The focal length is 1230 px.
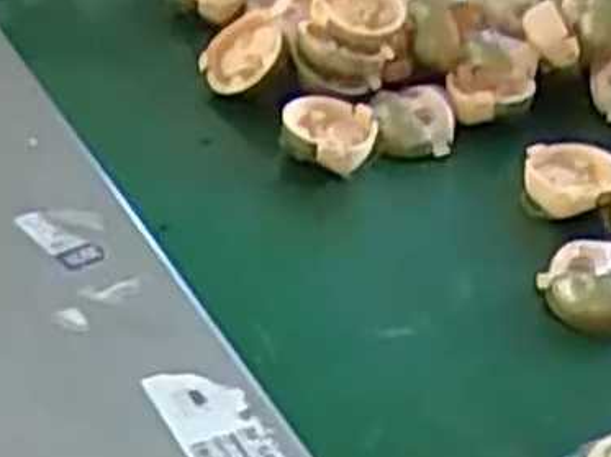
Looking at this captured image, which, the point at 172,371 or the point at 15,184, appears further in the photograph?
the point at 15,184

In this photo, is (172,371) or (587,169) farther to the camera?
(587,169)

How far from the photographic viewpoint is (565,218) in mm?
618

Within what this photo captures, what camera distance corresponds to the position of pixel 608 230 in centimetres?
59.7

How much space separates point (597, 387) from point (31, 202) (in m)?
0.267

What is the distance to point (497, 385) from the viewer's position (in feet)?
1.755

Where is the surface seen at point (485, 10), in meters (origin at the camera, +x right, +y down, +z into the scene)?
(0.106, -0.127, 0.735)

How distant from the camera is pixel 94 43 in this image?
0.921 m

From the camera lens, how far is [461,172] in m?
0.655

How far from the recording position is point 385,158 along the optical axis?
648 millimetres

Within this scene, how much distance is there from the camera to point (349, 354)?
0.524 metres

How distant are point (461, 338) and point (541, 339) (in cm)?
4.3

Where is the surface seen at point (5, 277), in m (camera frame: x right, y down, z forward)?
(-0.123, 0.020, 0.506)

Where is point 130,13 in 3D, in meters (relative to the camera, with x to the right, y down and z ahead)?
(-0.125, -0.152, 0.887)

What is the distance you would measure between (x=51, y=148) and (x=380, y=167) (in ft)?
0.566

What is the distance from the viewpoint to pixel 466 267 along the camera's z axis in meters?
0.582

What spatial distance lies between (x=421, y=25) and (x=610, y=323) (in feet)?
0.748

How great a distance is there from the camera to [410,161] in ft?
2.134

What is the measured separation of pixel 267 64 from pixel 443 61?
0.100 m

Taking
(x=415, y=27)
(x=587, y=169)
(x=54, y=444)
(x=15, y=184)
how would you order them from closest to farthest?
(x=54, y=444)
(x=15, y=184)
(x=587, y=169)
(x=415, y=27)

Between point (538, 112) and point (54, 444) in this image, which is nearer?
point (54, 444)

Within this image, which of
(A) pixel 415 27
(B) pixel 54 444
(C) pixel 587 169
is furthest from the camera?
(A) pixel 415 27

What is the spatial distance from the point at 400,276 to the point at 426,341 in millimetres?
46
